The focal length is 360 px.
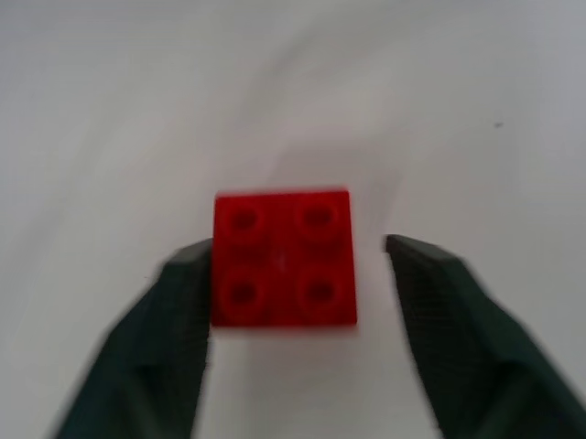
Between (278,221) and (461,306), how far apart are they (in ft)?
0.15

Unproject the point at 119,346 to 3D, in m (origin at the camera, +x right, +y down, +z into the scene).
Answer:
(-0.030, 0.023, 0.064)

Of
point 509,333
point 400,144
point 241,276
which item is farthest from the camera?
point 400,144

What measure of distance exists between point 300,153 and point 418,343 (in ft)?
0.25

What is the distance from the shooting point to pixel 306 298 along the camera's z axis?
0.08 m

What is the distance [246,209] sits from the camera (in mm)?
92

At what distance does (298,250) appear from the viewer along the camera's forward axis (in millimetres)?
88

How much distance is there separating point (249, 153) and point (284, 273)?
2.43 inches

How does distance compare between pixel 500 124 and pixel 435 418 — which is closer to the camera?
pixel 435 418

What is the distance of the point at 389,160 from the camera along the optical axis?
0.424ft

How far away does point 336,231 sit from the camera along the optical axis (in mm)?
88

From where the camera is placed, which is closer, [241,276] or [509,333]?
[509,333]

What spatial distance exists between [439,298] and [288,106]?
0.312 feet

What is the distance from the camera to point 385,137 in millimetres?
133

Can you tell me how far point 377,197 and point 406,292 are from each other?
0.139 feet

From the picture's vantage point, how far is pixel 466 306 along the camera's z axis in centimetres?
6.4

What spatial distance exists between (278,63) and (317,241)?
0.295 feet

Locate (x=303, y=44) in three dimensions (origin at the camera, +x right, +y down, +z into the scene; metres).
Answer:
(0.006, -0.071, 0.147)

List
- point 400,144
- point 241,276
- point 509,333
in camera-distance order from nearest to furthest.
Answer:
point 509,333, point 241,276, point 400,144

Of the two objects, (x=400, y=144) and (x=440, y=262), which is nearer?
(x=440, y=262)

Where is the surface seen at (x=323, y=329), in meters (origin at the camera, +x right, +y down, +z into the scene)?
(0.008, 0.026, 0.082)

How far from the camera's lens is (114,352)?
2.49 inches

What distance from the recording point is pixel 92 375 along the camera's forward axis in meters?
0.06
